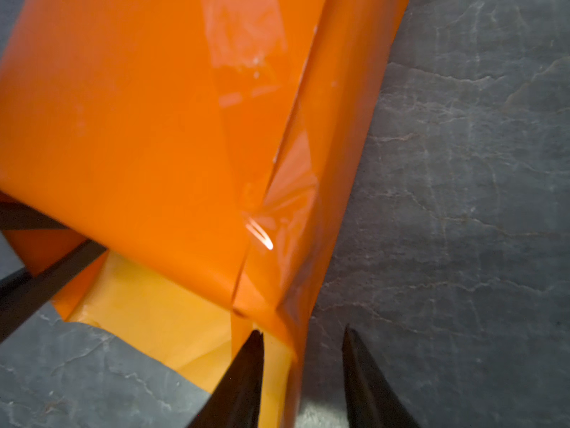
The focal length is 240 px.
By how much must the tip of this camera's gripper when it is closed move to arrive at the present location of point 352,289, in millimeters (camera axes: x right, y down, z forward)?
(28, -12, 25)

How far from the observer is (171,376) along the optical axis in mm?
143

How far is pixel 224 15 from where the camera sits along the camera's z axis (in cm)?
6.7

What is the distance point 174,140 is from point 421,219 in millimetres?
112

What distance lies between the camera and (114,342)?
158 millimetres

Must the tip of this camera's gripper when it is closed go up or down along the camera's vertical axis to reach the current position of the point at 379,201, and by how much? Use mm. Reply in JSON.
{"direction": "up", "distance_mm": 54}

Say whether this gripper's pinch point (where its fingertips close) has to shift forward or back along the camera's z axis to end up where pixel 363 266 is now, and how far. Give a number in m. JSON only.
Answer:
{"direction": "forward", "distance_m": 0.025}

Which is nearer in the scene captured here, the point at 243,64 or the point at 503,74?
the point at 243,64

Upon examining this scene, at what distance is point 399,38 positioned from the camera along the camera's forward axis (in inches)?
5.26

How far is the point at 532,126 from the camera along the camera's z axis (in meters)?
0.107

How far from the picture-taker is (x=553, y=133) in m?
0.104

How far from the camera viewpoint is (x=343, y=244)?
12.5 centimetres

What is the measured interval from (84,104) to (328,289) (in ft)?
0.392

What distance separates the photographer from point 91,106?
0.269 feet

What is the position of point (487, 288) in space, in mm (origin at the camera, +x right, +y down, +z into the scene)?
(92, 32, 103)

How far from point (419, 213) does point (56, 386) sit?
0.238 metres

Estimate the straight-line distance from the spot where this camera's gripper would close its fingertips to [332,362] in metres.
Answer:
0.035

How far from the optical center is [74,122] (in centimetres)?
8.4

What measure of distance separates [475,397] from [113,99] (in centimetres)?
17.4

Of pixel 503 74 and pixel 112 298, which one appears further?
pixel 112 298

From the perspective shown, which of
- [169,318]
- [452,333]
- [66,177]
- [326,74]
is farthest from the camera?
[169,318]

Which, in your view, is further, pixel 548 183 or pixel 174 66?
pixel 548 183

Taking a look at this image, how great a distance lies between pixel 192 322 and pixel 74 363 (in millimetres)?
87

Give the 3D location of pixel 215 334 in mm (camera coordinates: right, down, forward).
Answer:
(-37, 61, 137)

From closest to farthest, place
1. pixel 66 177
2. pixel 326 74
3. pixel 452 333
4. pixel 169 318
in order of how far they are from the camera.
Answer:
pixel 326 74 → pixel 66 177 → pixel 452 333 → pixel 169 318

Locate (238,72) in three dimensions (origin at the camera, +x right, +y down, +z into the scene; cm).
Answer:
(-1.3, -3.6, 6.6)

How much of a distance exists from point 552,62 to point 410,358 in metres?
0.154
